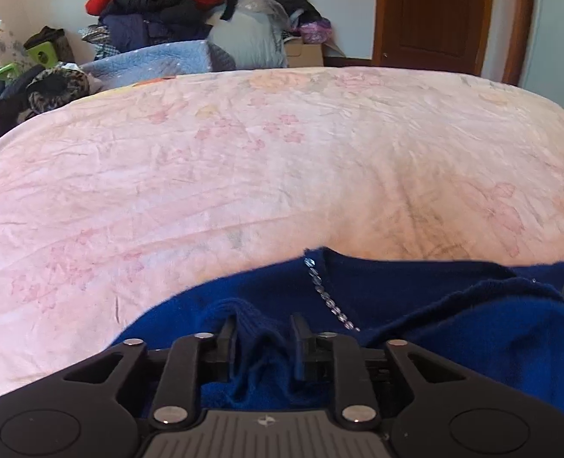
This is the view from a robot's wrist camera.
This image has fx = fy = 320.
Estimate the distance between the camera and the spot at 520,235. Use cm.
24.0 cm
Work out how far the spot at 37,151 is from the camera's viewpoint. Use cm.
36.3 cm
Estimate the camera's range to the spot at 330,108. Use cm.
39.4 cm
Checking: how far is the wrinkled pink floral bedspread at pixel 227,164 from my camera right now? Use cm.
31.0 cm
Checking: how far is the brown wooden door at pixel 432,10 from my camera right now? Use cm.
165.2 cm
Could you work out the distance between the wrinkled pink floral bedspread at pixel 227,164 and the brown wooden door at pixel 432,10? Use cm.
227.0 cm
